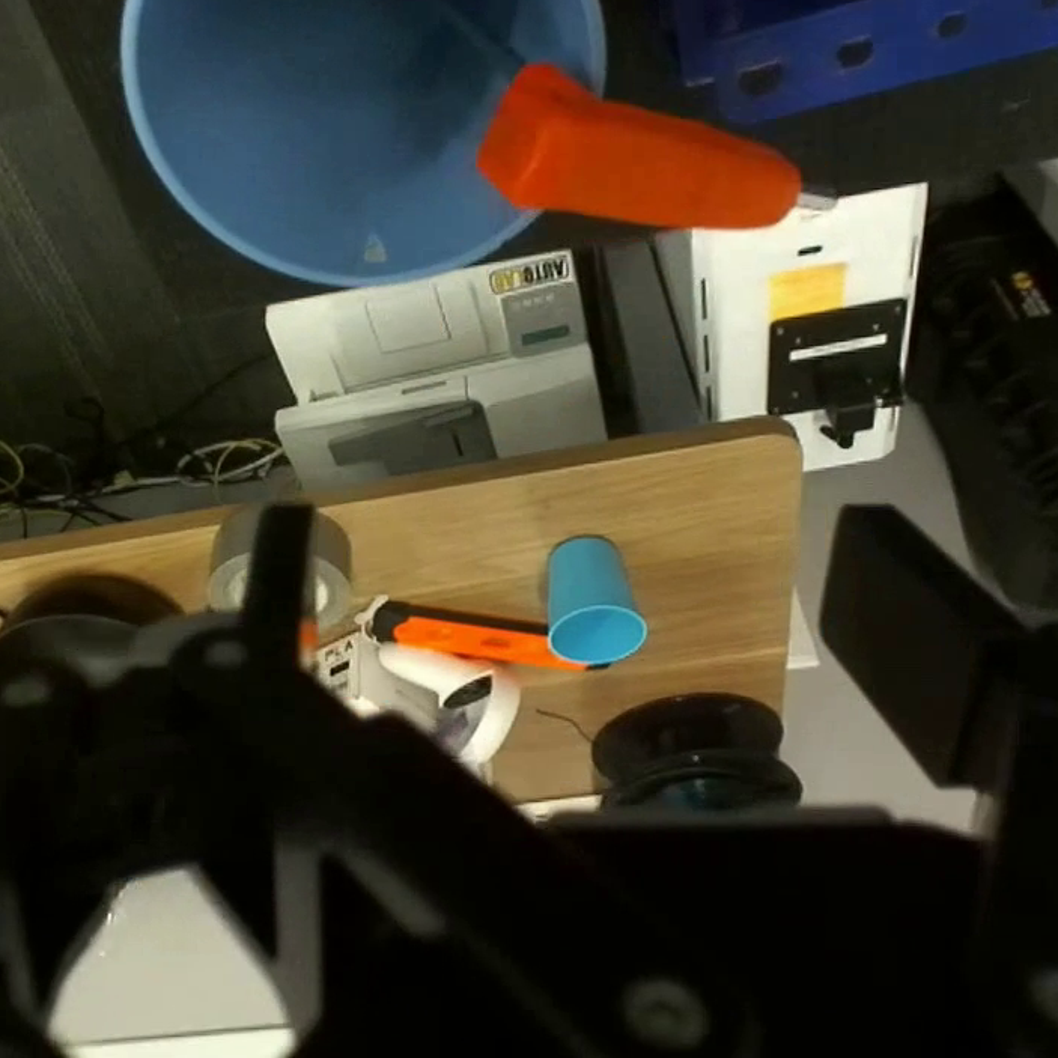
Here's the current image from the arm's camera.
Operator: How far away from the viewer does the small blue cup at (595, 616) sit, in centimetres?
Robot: about 81.9 cm
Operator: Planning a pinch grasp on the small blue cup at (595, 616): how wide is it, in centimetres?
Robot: about 6.2 cm
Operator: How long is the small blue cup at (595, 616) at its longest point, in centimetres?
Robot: about 9.7 cm
